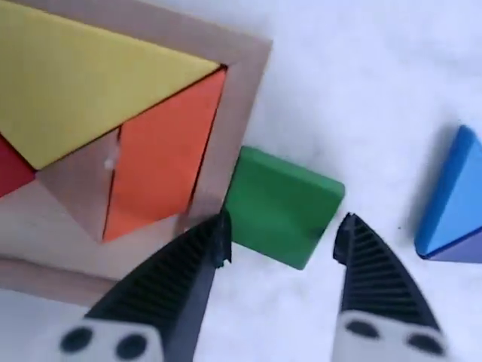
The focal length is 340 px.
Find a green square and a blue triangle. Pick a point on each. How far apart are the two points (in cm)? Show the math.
Green square: at (283, 204), depth ≈ 12.5 cm
Blue triangle: at (452, 204), depth ≈ 12.1 cm
Offset across the image ≈ 5.9 cm
Depth offset = 12.5 - 12.1 = 0.4 cm
Straight-line distance = sqrt(offset across the image^2 + depth offset^2) = sqrt(5.9^2 + 0.4^2) = 5.9 cm
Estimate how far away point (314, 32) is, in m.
0.10
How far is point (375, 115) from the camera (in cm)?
11.5
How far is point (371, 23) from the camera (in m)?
0.10
